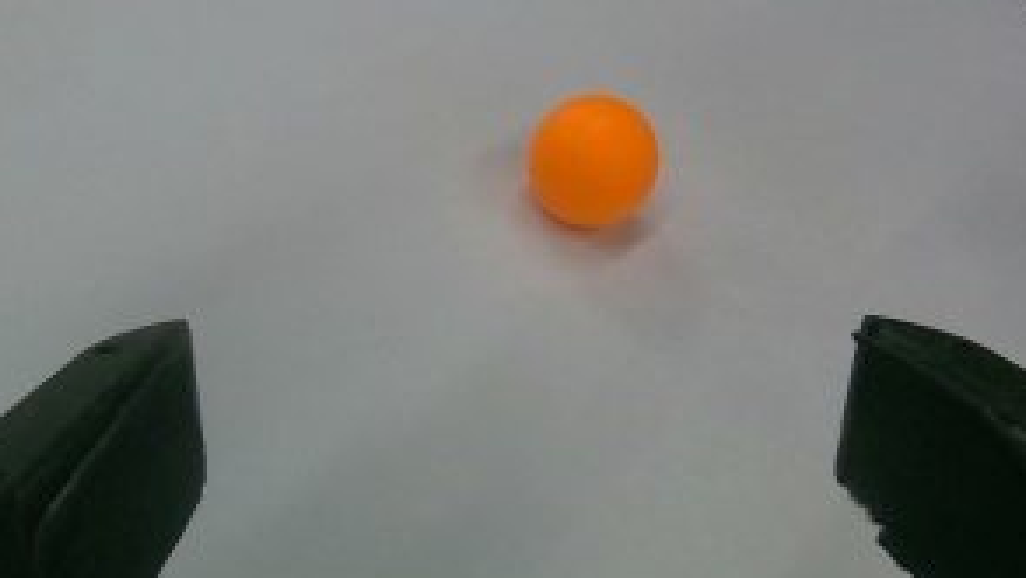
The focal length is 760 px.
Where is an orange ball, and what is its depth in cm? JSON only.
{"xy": [590, 155], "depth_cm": 21.6}
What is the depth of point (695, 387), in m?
0.206
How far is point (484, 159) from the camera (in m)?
0.255
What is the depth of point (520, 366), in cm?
20.2
